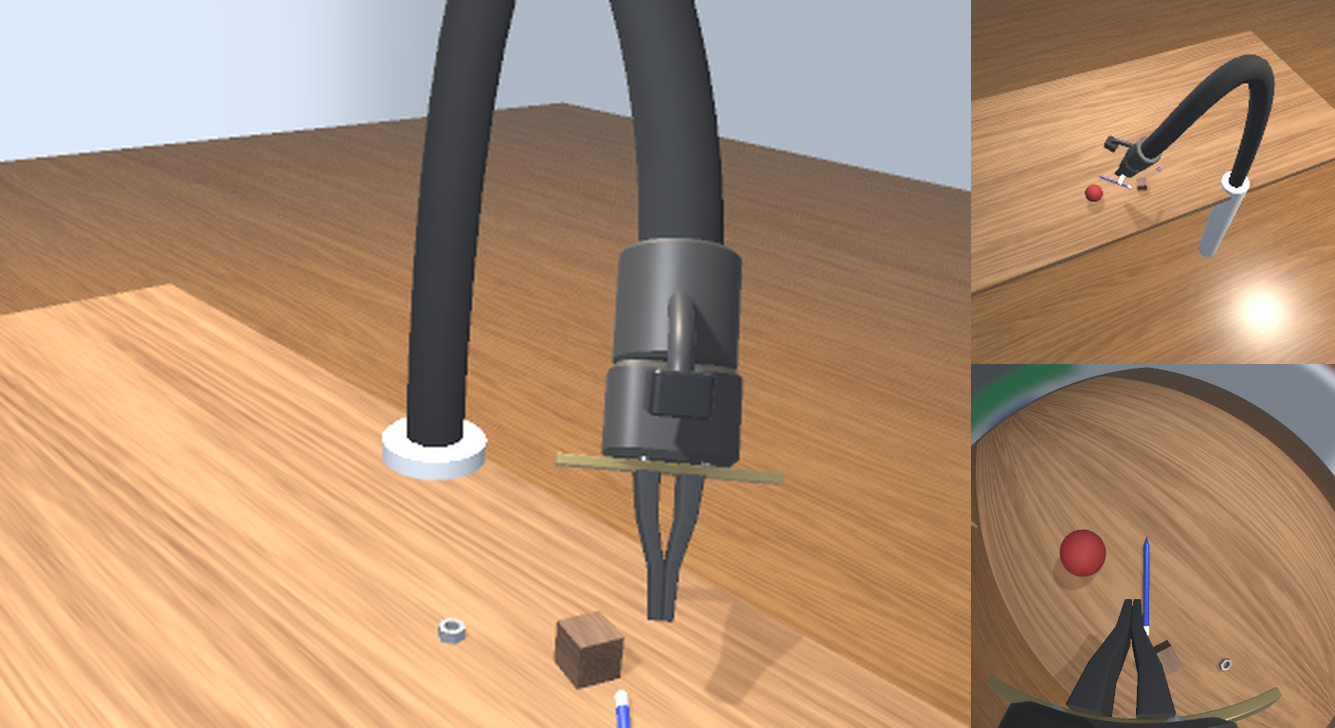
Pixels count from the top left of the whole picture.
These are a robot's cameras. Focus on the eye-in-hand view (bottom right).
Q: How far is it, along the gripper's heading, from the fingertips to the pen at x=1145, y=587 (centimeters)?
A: 7.7
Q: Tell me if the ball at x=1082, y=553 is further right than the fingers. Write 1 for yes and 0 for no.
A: 0
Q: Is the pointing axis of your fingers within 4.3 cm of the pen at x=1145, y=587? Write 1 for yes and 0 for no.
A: 1
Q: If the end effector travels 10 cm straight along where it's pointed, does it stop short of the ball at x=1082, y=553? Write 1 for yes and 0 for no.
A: 0
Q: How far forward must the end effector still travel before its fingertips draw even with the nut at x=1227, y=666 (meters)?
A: 0.018
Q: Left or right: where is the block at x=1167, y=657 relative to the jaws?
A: right
